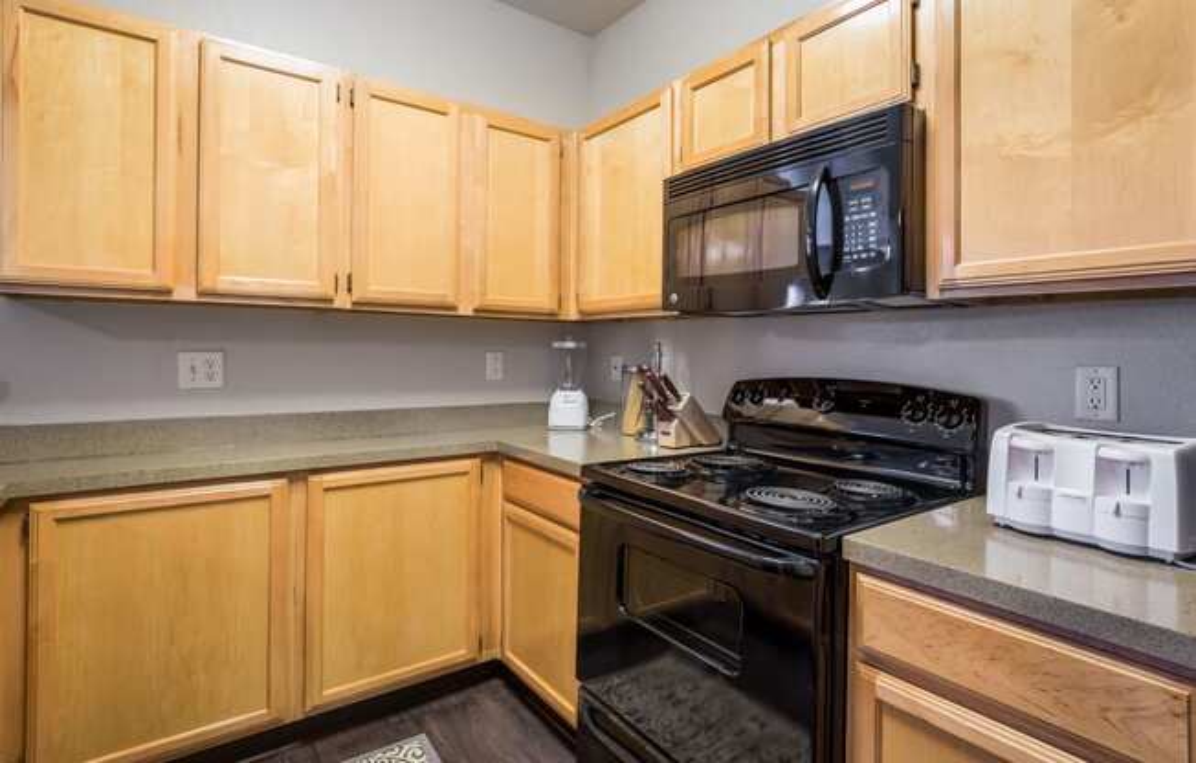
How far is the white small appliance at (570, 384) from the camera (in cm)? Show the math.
Edge pixels: (568, 338), (568, 430)
Real span ≈ 35.7 cm
Apparent span = 430 - 338 = 92 px
Focal length ≈ 620 px
Distance = focal length · real span / apparent span = 620 · 35.7 / 92 = 240.6 cm
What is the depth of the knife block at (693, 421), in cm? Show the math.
Edge pixels: (656, 431), (720, 431)
Real span ≈ 21.0 cm
Apparent span = 720 - 656 = 64 px
Distance = focal length · real span / apparent span = 620 · 21.0 / 64 = 203.4 cm
